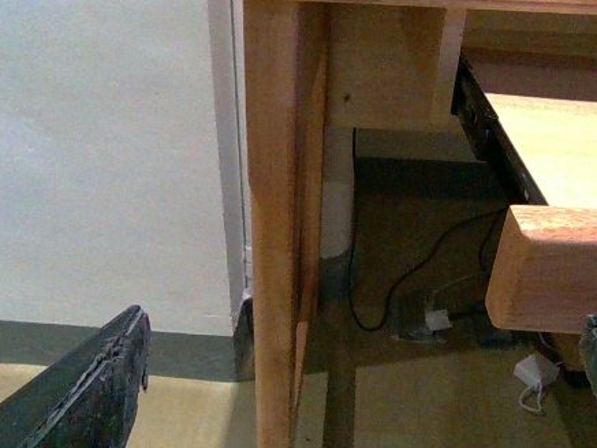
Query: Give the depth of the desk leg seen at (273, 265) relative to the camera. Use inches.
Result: 18.5 in
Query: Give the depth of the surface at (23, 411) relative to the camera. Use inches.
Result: 2.8 in
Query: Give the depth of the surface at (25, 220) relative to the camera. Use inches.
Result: 32.2 in
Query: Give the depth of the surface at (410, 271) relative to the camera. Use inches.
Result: 49.1 in
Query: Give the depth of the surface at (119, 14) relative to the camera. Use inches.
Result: 25.3 in
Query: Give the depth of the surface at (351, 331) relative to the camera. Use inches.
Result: 42.8 in
